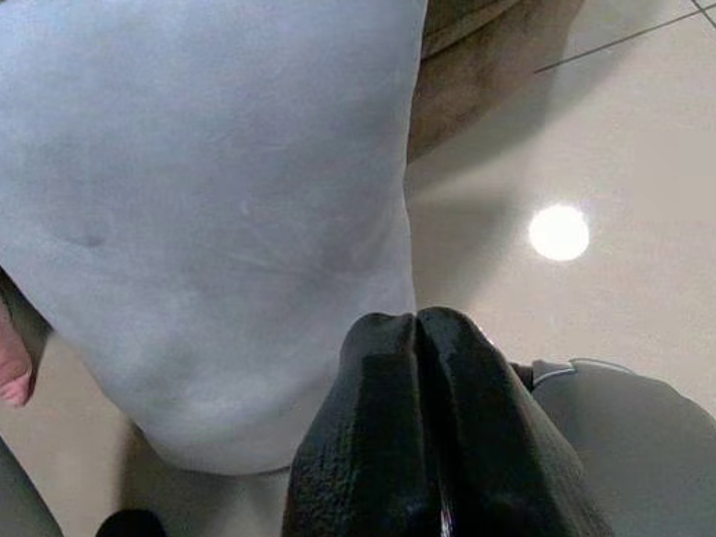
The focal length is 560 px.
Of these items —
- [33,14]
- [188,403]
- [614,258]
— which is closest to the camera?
[33,14]

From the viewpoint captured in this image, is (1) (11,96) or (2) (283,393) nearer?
(1) (11,96)

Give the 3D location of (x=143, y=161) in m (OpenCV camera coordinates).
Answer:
(-0.083, -0.041, 0.221)

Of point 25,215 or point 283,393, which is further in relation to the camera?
point 283,393

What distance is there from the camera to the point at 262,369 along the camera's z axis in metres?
0.314

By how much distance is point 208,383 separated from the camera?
12.41 inches

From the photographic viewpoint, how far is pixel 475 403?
0.067 meters

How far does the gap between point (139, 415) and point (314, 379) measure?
0.112 meters

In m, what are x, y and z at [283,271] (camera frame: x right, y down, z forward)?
(-0.035, 0.002, 0.268)

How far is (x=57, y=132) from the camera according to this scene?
0.215 metres

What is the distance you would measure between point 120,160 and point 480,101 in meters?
0.404

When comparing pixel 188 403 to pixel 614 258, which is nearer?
pixel 188 403

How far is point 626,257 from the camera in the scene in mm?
552

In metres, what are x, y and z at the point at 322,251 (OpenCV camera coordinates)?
(-0.017, -0.008, 0.267)

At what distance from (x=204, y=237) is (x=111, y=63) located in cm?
7.6

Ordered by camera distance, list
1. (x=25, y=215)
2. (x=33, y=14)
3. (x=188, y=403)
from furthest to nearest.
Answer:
(x=188, y=403)
(x=25, y=215)
(x=33, y=14)

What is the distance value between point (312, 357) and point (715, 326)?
407 millimetres

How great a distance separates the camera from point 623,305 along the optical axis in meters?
0.534

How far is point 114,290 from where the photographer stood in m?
0.264

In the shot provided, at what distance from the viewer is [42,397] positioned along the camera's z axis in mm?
568

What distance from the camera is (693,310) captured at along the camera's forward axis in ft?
1.720

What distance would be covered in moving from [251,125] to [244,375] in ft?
0.494

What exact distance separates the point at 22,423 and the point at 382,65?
1.757 feet
